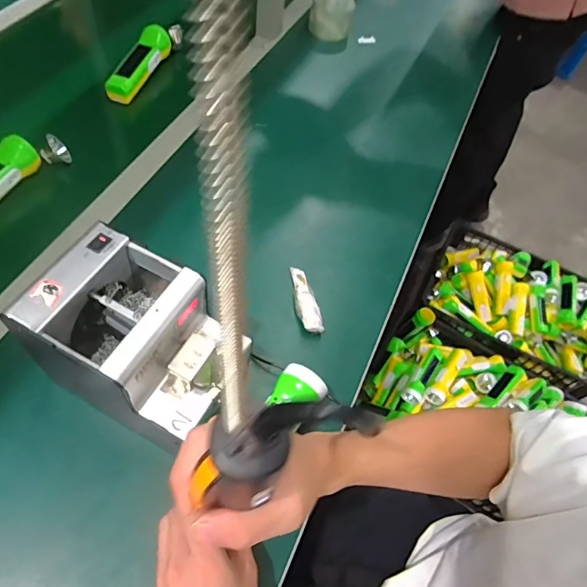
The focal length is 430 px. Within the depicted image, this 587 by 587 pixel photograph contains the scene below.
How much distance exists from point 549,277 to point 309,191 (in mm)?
1039

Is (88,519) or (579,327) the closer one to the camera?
(88,519)

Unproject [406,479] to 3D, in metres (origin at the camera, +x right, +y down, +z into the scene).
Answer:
(0.101, 0.171, 0.378)

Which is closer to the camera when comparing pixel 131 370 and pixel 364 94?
pixel 131 370

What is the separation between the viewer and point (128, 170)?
63.9cm

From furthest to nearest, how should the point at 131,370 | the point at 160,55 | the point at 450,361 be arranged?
the point at 450,361, the point at 160,55, the point at 131,370

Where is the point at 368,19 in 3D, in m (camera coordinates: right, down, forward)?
(0.159, -0.592, 1.036)

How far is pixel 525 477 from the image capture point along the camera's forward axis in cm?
34.8

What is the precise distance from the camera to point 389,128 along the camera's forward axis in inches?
30.95

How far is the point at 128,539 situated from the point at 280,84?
0.80m

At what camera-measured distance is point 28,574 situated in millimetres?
342

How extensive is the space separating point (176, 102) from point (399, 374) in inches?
33.04

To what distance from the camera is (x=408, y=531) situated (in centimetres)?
50.0

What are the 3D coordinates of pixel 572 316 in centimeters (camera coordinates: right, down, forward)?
(80.8, 8.1, 131.3)

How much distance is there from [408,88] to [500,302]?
0.78m

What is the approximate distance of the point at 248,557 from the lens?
0.35m

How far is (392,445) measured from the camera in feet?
1.19

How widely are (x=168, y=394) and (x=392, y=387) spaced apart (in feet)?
2.85

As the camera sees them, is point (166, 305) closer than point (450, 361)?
Yes

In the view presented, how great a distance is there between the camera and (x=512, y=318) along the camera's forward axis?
4.425 feet

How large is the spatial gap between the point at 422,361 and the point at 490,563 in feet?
2.69

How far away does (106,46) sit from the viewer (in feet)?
3.55

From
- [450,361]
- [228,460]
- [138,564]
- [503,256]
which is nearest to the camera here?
[228,460]
